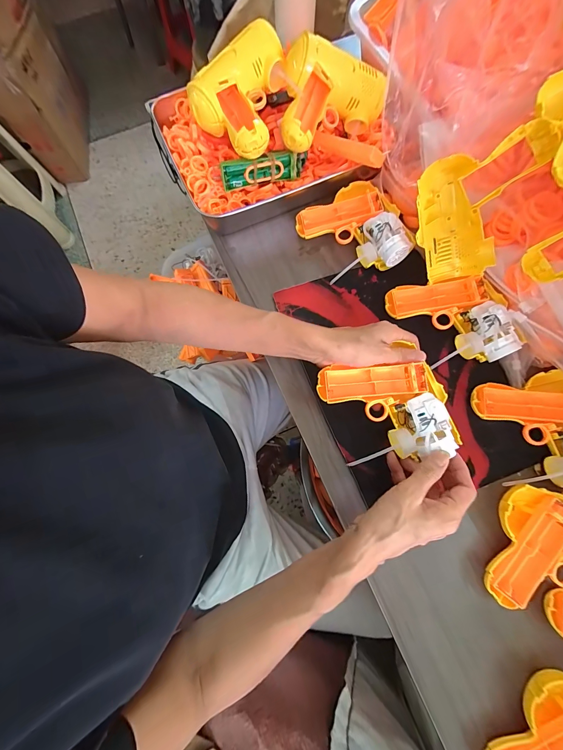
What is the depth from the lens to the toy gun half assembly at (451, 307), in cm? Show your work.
Edges: (397, 287), (515, 352)
Real size parallel to the image plane ≈ 16.8 cm
Apparent size = √((515 - 397)² + (352 - 287)²) = 135 px
Focal length ≈ 300 px
Distance from the camera = focal length · real size / apparent size = 300 · 16.8 / 135 = 37.3 cm
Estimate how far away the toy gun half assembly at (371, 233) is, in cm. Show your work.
Edges: (330, 283), (413, 237)
Real size parallel to the image plane ≈ 13.1 cm
Apparent size = √((413 - 330)² + (283 - 237)²) = 95 px
Distance from the camera = focal length · real size / apparent size = 300 · 13.1 / 95 = 41.4 cm
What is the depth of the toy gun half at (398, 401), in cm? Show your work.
Edges: (317, 394), (446, 394)
Real size parallel to the image plane ≈ 14.2 cm
Apparent size = 446 - 317 = 129 px
Distance from the camera = focal length · real size / apparent size = 300 · 14.2 / 129 = 33.0 cm
